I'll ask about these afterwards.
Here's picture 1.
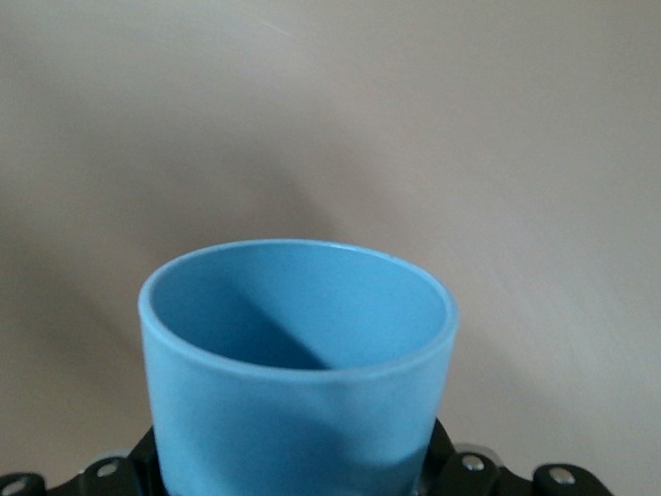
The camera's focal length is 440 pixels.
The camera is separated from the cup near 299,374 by 8 centimeters.
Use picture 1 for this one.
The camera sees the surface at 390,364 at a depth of 9 centimeters.
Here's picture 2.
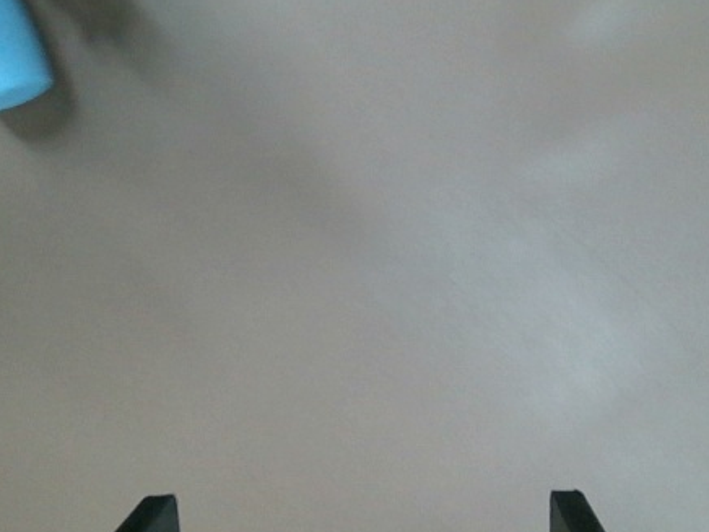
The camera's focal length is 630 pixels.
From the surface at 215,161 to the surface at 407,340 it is 20 centimeters.
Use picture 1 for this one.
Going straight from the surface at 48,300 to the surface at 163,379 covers 25 centimeters.
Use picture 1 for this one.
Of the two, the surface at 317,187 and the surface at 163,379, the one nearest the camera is the surface at 163,379.
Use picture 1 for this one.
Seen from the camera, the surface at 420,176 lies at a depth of 25 centimeters.
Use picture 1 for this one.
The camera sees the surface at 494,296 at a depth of 25 centimeters.
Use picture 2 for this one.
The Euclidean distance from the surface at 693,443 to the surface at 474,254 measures 25 centimeters.
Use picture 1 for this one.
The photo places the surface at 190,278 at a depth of 13 centimeters.
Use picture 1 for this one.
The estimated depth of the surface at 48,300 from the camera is 30 centimeters.
